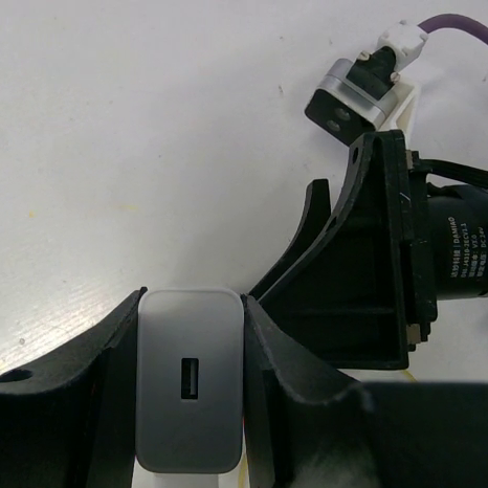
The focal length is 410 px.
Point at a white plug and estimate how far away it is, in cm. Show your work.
Position in the image: (403, 37)
Edge pixels: (390, 27), (416, 57)
Apparent size = √((416 - 390)² + (57 - 27)²) = 40 px
Actual size ≈ 2.0 cm
Depth = focal length × actual size / apparent size = 410 × 2.0 / 40 = 20.5 cm
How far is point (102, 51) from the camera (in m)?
0.32
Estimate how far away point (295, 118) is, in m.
0.32
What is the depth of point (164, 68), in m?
0.32
